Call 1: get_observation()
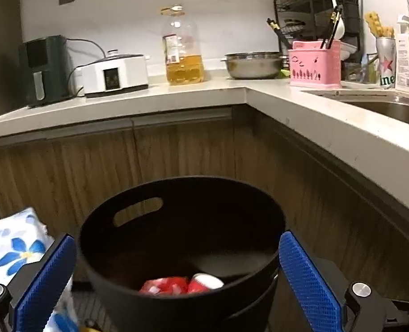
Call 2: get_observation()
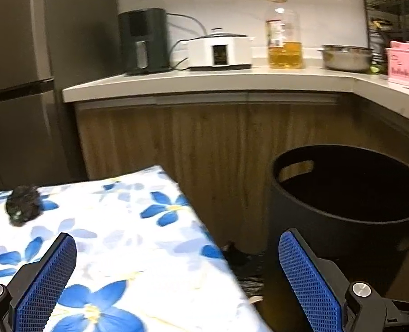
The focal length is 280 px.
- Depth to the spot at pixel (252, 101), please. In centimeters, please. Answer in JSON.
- {"answer_cm": 81.2}
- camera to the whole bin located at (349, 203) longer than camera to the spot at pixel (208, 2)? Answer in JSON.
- {"answer": false}
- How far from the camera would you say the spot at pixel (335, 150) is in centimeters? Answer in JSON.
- {"answer_cm": 40.6}
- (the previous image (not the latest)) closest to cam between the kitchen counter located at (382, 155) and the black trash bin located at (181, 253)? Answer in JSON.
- {"answer": "kitchen counter"}
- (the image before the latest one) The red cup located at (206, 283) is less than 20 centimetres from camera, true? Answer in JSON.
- {"answer": false}
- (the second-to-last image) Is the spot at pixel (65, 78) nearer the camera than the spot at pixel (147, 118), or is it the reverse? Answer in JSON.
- {"answer": "spot at pixel (147, 118)"}
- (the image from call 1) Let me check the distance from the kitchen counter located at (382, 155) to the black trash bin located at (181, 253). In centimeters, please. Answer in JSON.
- {"answer_cm": 31.9}
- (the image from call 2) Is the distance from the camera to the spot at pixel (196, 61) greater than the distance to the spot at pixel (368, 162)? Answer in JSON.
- {"answer": true}
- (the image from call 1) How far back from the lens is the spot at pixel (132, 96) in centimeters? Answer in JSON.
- {"answer_cm": 75.2}
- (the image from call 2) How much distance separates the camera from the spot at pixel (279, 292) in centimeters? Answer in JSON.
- {"answer_cm": 32.8}
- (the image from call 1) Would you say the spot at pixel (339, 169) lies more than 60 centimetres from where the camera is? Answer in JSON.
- {"answer": false}
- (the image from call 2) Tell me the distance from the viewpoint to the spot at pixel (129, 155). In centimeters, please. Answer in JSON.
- {"answer_cm": 93.8}
